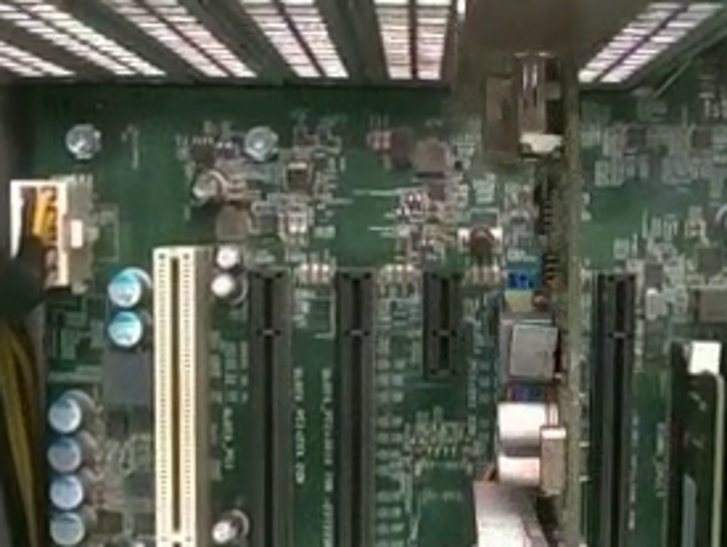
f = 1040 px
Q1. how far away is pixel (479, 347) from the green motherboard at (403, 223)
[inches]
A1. Close to 1.4 in.

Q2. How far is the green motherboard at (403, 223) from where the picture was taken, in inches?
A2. That's 9.8 in.

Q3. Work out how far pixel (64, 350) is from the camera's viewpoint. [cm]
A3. I'd estimate 25.5 cm.

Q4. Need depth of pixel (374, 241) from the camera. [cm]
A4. That's 24.9 cm.

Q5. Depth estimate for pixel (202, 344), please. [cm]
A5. Its depth is about 24.5 cm.

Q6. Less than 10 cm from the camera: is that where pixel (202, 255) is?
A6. Nope.

